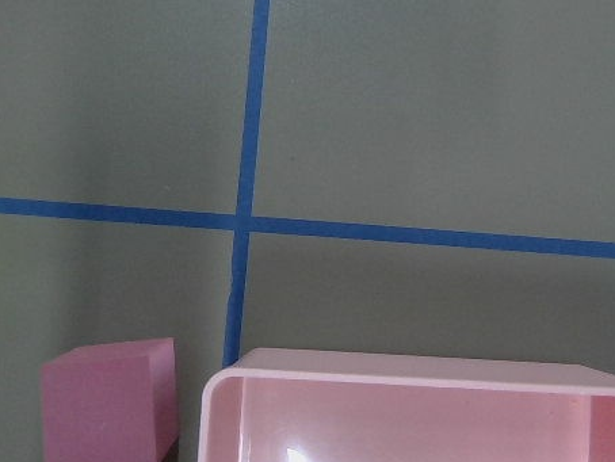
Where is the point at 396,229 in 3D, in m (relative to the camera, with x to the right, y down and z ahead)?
(0.058, -0.001, 0.411)

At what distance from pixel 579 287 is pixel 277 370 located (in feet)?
0.737

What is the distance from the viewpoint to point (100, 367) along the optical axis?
0.348 metres

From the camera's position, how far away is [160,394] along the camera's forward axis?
1.202 feet

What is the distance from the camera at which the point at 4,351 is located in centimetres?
40.7

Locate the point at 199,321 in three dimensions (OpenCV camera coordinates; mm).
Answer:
(-69, 58, 410)

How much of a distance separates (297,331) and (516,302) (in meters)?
0.146

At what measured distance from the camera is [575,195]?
41.3 cm

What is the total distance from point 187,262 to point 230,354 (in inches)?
2.59

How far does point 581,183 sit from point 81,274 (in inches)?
13.14

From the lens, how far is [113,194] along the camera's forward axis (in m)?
0.408

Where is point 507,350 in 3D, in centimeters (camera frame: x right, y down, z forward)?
(13.1, 7.8, 41.4)

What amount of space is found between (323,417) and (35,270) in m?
0.208

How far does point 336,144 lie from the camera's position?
0.410 m

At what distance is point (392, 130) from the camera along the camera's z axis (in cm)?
41.0

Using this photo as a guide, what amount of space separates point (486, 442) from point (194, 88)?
29.9cm

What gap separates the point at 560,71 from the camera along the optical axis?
1.350ft

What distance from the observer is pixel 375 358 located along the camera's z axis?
1.275 feet
